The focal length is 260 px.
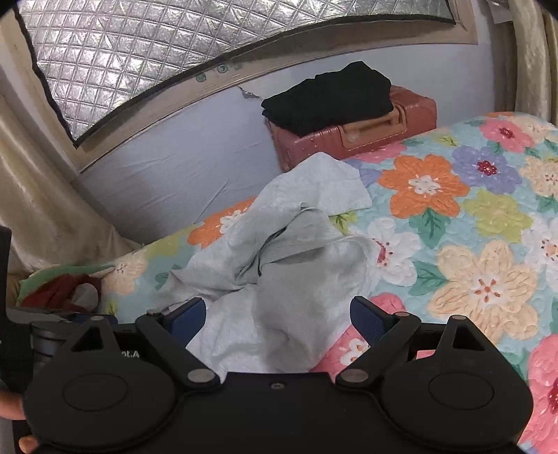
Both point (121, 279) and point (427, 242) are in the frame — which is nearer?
point (427, 242)

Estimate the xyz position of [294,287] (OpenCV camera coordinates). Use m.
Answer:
(0.025, 0.056, 0.348)

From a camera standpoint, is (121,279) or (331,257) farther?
(121,279)

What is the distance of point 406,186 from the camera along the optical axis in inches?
15.84

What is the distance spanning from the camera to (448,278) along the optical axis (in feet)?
0.901

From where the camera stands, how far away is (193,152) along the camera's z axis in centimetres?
79.0

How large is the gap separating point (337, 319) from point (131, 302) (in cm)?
38.0

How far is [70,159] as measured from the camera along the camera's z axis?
666 mm

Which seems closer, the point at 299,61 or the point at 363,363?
the point at 363,363

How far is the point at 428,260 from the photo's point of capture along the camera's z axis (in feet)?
0.994

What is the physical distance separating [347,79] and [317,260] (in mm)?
515

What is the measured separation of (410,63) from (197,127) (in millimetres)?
773

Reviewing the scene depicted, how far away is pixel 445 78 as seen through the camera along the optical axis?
28.18 inches

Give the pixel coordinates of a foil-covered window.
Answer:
(140, 52)

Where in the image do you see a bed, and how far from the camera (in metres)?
(488,224), 0.296 metres

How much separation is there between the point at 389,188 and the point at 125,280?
1.794ft

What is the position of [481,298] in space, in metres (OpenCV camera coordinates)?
(0.246, 0.064, 0.240)

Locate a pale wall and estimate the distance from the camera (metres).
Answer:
[181,164], 0.809 metres

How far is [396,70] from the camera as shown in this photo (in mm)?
696

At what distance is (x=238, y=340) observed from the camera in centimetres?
32.8

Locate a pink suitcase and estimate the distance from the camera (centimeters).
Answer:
(383, 129), 53.7 centimeters
